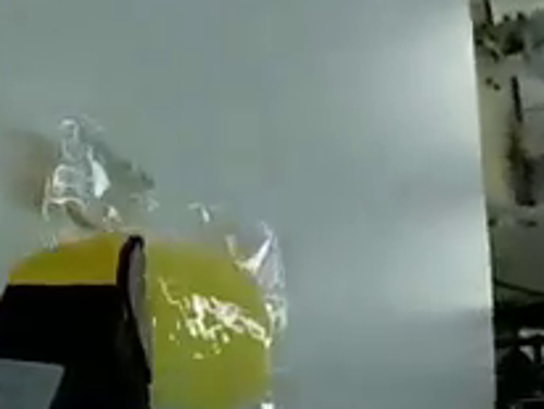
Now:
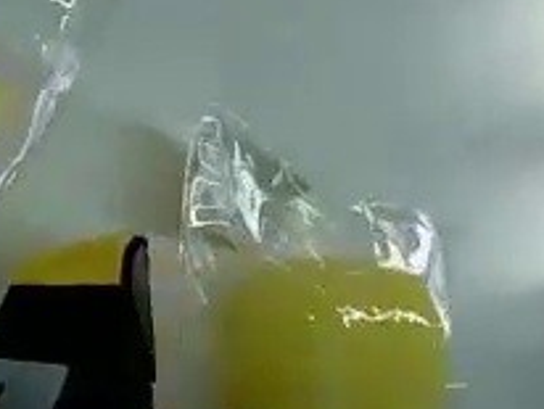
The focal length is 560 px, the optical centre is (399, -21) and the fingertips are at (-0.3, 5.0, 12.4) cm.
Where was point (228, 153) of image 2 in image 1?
[83, 148]
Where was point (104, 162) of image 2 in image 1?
out of view
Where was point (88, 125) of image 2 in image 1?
out of view
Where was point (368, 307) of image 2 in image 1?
[192, 284]
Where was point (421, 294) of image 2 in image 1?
[250, 289]
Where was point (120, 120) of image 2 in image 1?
[8, 123]
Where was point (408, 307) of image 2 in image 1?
[234, 300]
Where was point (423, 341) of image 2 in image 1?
[250, 334]
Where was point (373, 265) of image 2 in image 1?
[204, 256]
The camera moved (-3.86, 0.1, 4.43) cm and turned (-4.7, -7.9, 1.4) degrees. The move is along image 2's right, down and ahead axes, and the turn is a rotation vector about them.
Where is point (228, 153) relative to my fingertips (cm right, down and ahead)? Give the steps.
In image 1: (83, 148)
Lens distortion: too large to triangulate
Depth: about 17.1 cm
Right of the camera: about -5.6 cm
Down from the camera: about 5.7 cm
From the fingertips = (right, down, depth) - fingertips = (-5.6, 5.7, 17.1) - (-0.3, 5.0, 12.4) = (-5.3, 0.7, 4.7) cm
Between the fingers? no
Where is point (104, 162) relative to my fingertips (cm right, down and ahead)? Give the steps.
In image 1: out of view, so can't triangulate
Depth: about 13.0 cm
Right of the camera: about -8.0 cm
Down from the camera: about 4.9 cm
From the fingertips = (right, down, depth) - fingertips = (-8.0, 4.9, 13.0) - (-0.3, 5.0, 12.4) = (-7.7, -0.1, 0.6) cm
Between the fingers? no
